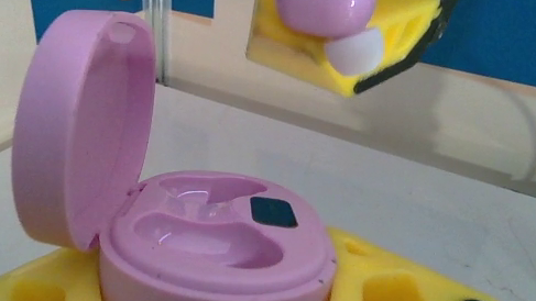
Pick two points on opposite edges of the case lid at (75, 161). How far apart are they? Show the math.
Actual span ≈ 3.5 cm
Opposite edges: (62, 245), (101, 11)
Span in pixels = √((101 − 62)² + (245 − 11)²) = 237 px
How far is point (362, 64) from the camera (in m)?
0.09
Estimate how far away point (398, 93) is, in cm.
68.2
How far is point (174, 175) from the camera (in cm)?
10.1
